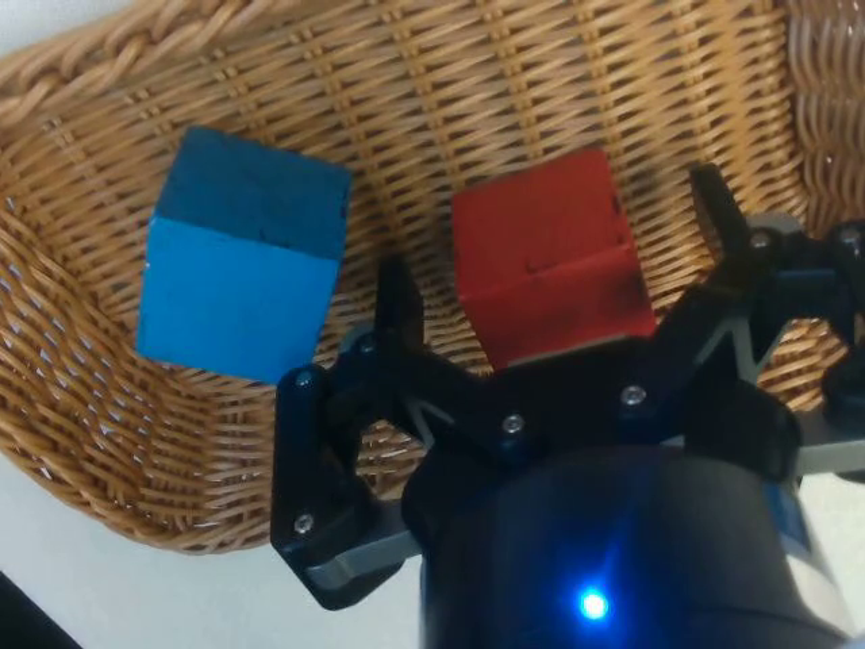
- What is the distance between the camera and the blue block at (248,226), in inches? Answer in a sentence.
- The blue block at (248,226) appears at a camera distance of 8.5 inches.
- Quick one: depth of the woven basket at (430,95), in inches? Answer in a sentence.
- The woven basket at (430,95) is at a depth of 9.6 inches.
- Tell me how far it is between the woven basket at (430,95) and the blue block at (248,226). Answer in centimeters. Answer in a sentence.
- The segment joining the woven basket at (430,95) and the blue block at (248,226) has a length of 7.0 centimeters.
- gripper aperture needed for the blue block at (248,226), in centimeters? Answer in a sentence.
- The span of the blue block at (248,226) from edge to edge is 4.8 centimeters.
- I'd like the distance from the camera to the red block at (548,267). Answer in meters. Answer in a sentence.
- The camera is separated from the red block at (548,267) by 0.223 meters.
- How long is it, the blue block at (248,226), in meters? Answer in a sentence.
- Taking its longest dimension, the blue block at (248,226) measures about 0.067 meters.
